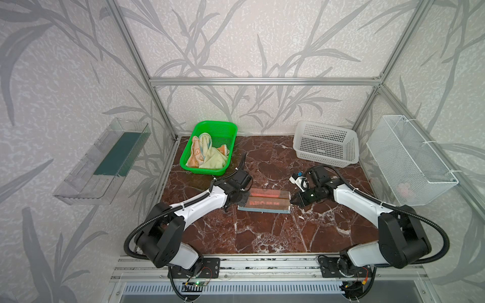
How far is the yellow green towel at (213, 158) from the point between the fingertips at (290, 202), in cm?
47.6
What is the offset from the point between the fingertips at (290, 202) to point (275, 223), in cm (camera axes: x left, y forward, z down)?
6.9, 1.2, 10.4
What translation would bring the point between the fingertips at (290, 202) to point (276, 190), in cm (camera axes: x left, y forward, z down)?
5.3, 11.5, -3.0
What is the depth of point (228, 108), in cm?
112.3
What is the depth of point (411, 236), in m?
0.45
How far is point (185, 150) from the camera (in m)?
1.05
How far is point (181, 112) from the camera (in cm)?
114.3
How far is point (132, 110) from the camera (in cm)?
87.5
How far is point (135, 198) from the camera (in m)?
0.89
